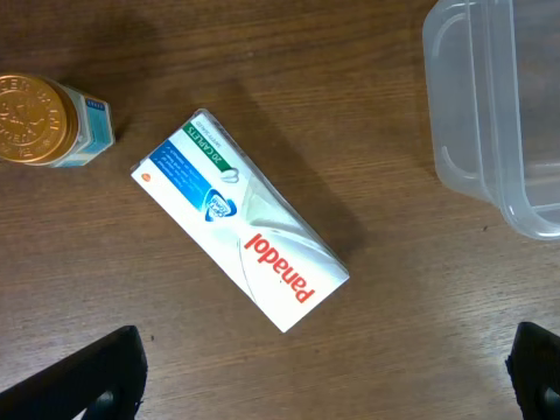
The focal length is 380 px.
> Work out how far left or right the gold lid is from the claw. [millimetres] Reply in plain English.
Best guess: 133 mm left.
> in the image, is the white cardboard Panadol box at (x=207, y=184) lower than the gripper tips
No.
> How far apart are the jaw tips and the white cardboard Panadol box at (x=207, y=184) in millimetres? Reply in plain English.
Estimated at 130 mm.
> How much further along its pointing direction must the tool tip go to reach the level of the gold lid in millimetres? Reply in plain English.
Approx. 93 mm.
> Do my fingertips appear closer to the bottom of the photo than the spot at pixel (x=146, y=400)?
No.
